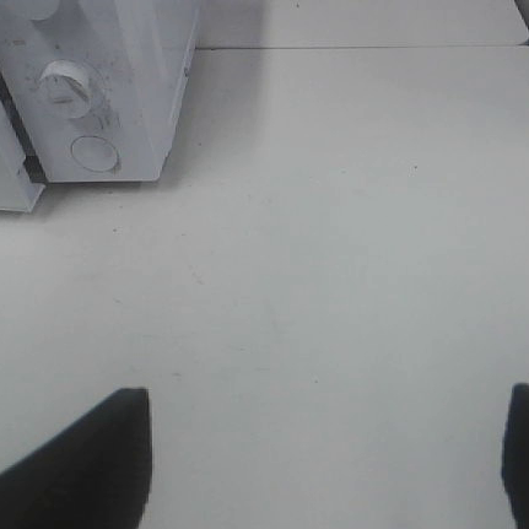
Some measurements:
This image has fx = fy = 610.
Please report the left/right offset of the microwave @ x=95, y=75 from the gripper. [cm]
Left by 15.9 centimetres.

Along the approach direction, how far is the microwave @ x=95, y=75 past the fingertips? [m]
0.364 metres.

